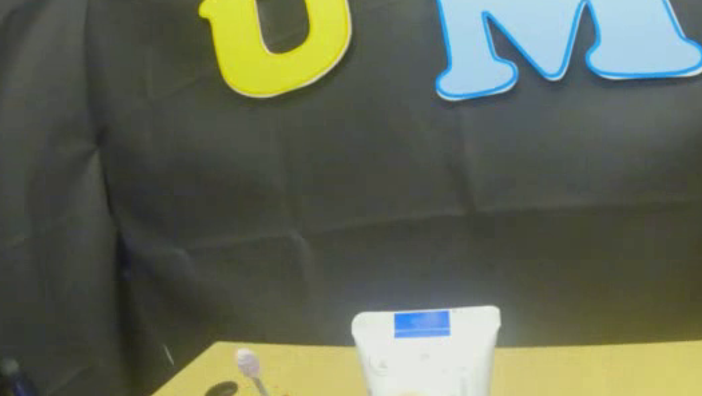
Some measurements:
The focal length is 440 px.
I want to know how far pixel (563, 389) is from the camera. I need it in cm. I'd say 36.5 centimeters.
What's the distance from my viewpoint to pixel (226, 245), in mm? Looks like 810 millimeters.
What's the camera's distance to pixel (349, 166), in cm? Estimated at 67.5 centimeters.
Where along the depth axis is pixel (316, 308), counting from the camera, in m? Roughly 0.740 meters.
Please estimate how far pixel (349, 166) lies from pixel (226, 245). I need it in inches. Approximately 12.3 inches.
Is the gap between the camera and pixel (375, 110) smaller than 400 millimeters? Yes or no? no
